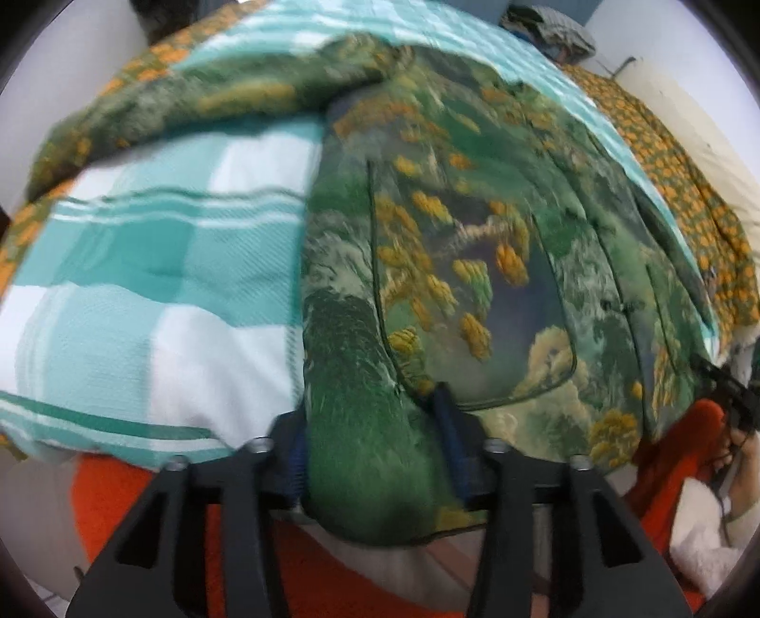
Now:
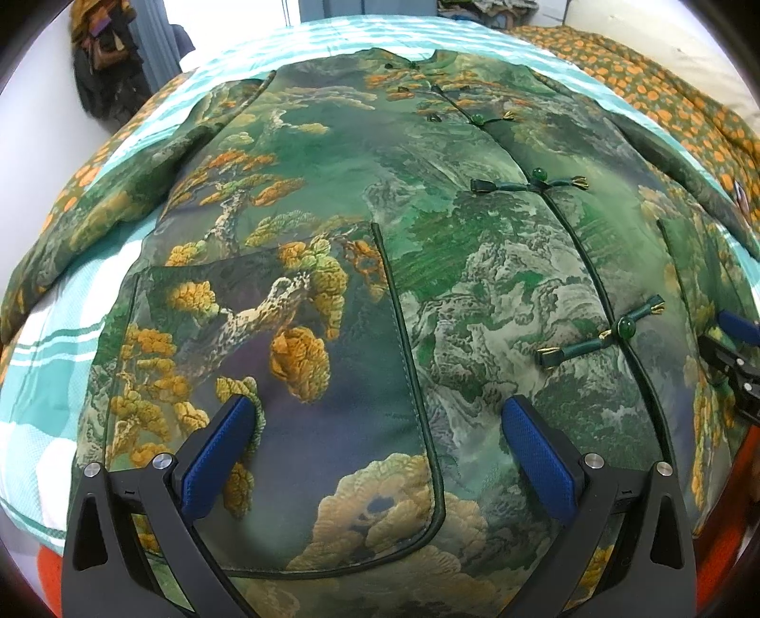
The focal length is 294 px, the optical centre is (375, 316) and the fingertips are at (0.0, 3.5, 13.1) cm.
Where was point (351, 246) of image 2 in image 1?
[527, 219]
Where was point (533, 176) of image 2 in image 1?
[592, 219]
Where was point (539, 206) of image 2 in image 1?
[595, 235]
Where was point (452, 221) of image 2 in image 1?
[562, 225]
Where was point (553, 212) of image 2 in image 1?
[599, 242]
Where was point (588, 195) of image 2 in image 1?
[615, 238]
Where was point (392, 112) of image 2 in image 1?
[512, 136]
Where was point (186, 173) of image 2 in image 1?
[358, 101]
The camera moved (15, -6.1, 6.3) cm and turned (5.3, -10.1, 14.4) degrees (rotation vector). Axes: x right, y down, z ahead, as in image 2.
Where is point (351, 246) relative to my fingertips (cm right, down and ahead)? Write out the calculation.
Match in image 1: (527, 219)
Lens distortion: too large to triangulate
Depth ≈ 14.4 cm
Right of the camera = (x − centre x) × depth / focal length = (351 − 375) × 14.4 / 294 = -1.2 cm
Down from the camera = (y − centre y) × depth / focal length = (246 − 316) × 14.4 / 294 = -3.4 cm
From the fingertips = (right, down, depth) − fingertips = (-1.2, -3.4, 14.4) − (0.0, 3.5, 13.1) = (-1.2, -6.9, 1.3) cm
Would the fingertips close on that exact spot? no
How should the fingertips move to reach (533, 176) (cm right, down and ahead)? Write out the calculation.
Match in image 1: (592, 219)
Lens distortion: too large to triangulate
Depth ≈ 15.6 cm
Right of the camera ≈ 10.4 cm
Down from the camera ≈ -9.1 cm
From the fingertips = (right, down, depth) − fingertips = (10.4, -9.1, 15.6) − (0.0, 3.5, 13.1) = (10.4, -12.6, 2.5) cm
Would the fingertips close on that exact spot? no
